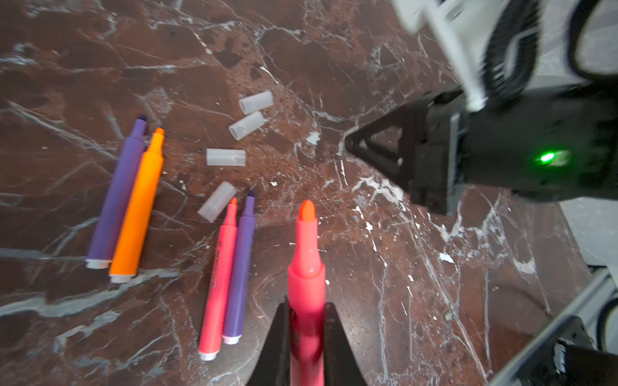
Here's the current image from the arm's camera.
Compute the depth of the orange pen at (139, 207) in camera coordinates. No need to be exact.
175 mm
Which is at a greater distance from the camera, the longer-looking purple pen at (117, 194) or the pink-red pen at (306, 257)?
The longer-looking purple pen
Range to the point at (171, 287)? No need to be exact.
180 mm
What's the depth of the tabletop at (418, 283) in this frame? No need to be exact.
276 mm
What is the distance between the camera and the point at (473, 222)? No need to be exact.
348 mm
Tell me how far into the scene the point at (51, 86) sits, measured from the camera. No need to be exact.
183 mm
